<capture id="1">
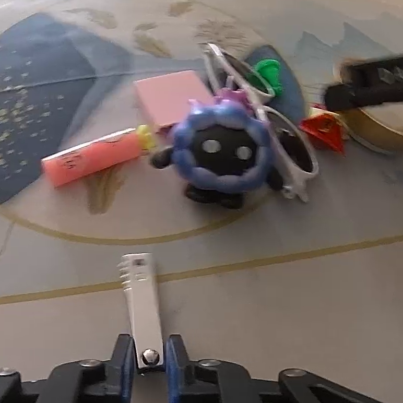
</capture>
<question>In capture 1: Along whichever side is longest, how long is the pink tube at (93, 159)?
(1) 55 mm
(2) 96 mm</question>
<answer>(1) 55 mm</answer>
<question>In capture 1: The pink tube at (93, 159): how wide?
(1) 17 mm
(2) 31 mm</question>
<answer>(1) 17 mm</answer>
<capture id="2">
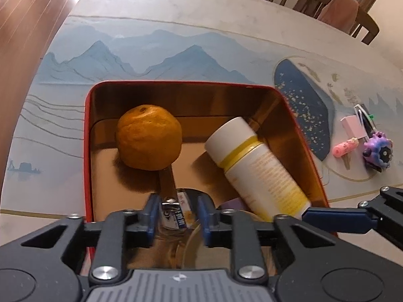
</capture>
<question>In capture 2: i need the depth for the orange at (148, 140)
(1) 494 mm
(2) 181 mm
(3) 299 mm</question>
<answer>(2) 181 mm</answer>
